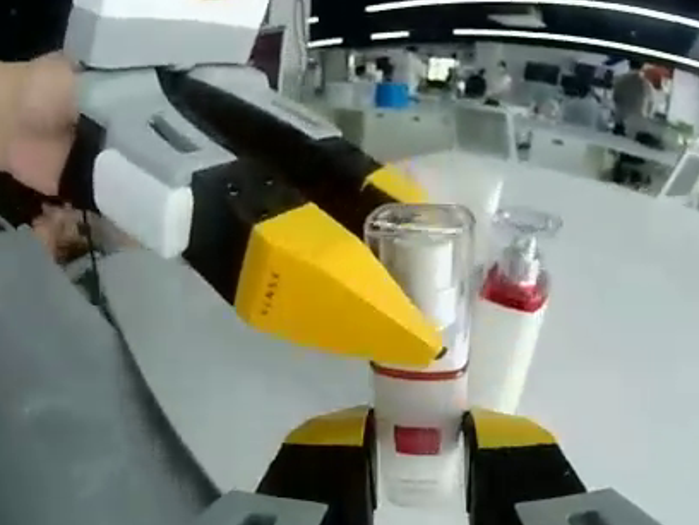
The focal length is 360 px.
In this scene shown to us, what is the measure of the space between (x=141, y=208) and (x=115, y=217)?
0.041 ft

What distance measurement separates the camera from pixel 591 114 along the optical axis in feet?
10.409

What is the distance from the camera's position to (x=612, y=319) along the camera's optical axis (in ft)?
1.102

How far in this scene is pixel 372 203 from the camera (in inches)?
4.43

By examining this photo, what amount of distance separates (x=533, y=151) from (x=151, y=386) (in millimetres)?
2483

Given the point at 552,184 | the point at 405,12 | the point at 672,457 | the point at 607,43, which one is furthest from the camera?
the point at 405,12

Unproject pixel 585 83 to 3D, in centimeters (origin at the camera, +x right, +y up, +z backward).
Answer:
(301.3, 242.2, -365.4)

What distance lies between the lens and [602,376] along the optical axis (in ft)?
0.871

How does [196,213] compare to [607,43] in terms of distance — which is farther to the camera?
[607,43]

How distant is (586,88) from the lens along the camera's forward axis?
365.2cm

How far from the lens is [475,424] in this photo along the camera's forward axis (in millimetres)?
92

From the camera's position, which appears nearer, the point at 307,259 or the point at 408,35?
the point at 307,259

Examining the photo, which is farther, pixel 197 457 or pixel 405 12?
pixel 405 12

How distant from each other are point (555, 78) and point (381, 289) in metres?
5.338

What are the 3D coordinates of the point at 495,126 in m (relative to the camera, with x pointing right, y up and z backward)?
(0.806, 0.781, -1.840)

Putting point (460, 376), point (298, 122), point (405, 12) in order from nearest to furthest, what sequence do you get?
1. point (460, 376)
2. point (298, 122)
3. point (405, 12)

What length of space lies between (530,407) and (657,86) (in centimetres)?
521.6

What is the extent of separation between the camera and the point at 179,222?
0.258 feet

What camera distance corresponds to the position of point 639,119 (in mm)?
2483

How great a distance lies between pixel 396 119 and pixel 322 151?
2.959m

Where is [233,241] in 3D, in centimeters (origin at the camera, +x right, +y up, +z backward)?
(-2.5, 0.4, -7.6)

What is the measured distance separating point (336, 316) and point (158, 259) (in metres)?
0.559

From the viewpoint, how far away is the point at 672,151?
1.970 metres
